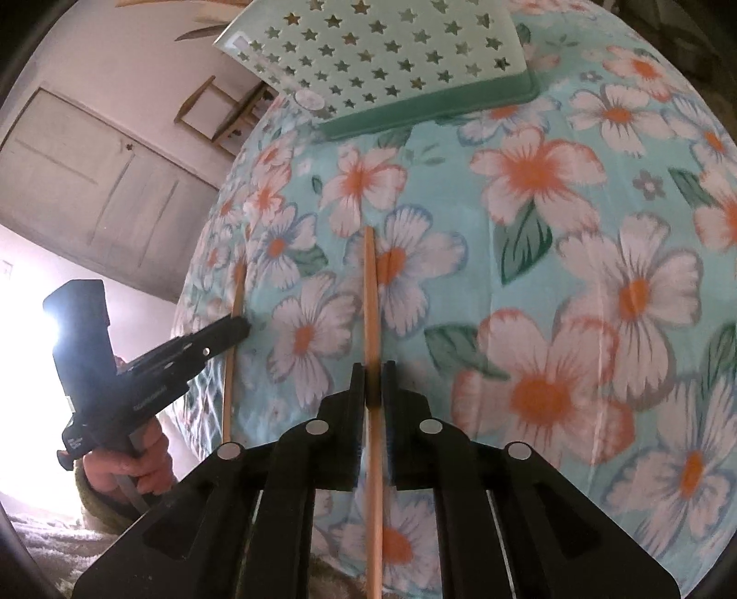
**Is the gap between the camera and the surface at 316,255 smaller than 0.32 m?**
yes

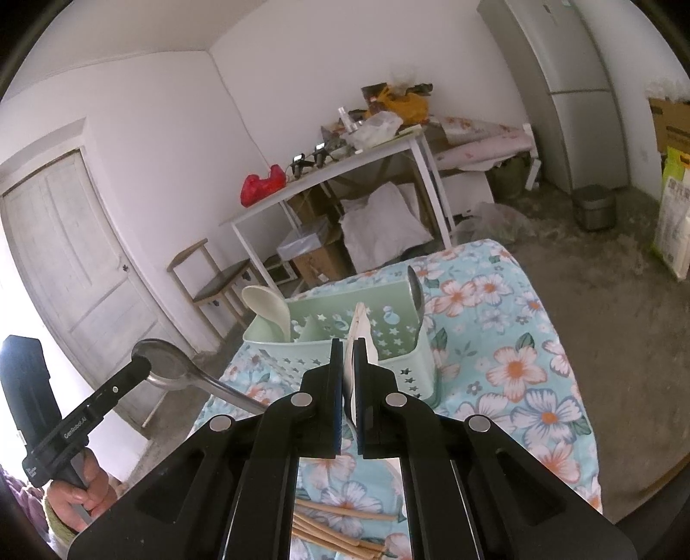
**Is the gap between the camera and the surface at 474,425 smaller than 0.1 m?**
yes

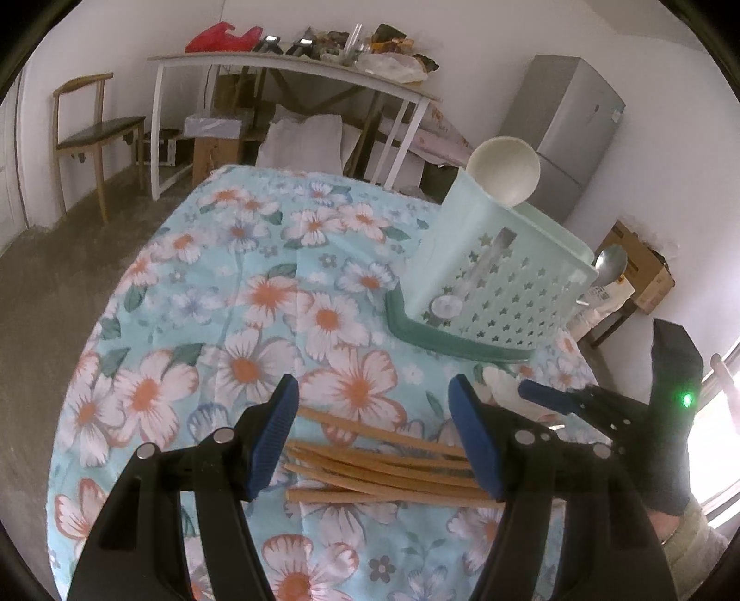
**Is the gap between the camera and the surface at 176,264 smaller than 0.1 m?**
no

